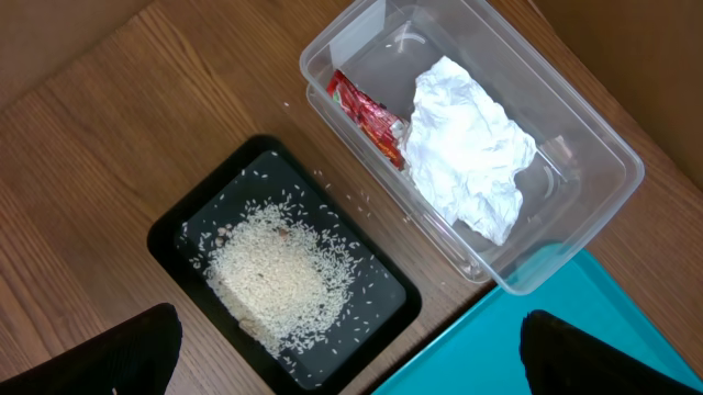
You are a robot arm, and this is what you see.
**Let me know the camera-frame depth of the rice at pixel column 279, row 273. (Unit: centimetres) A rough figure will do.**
42 cm

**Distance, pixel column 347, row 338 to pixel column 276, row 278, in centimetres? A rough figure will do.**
11 cm

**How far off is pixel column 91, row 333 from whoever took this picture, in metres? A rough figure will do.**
0.41 m

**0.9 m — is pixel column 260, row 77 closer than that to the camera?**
yes

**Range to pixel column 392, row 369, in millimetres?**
418 mm

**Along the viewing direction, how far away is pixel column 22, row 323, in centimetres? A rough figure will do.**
41 cm

